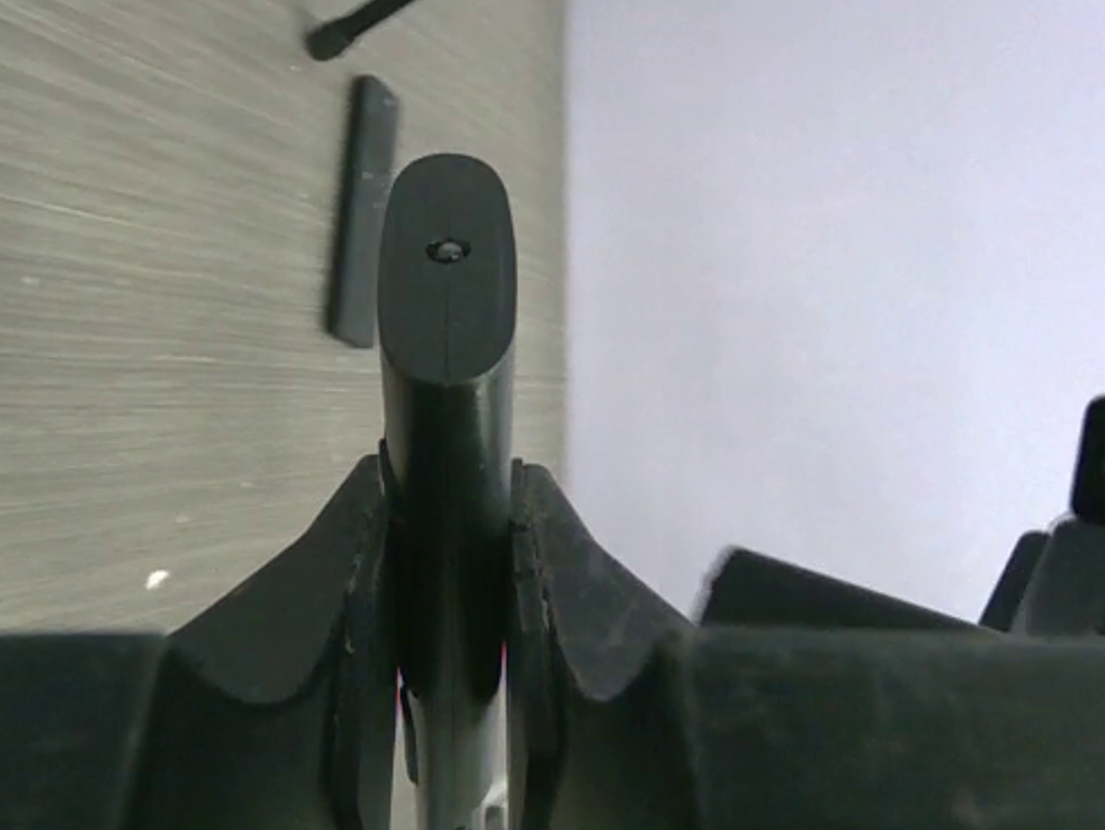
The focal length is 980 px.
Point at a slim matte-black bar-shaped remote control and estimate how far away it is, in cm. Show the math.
Position in the image: (373, 105)
Opposite edges: (349, 344), (377, 81)
Size in the image = sqrt((377 - 349)**2 + (344 - 81)**2) = 264 px
Actual size ~ 15.3 cm
Depth = focal length * actual size / size in the image = 980 * 15.3 / 264 = 56.8 cm
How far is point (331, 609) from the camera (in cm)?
8.7
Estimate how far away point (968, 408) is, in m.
0.763
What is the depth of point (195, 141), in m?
0.427
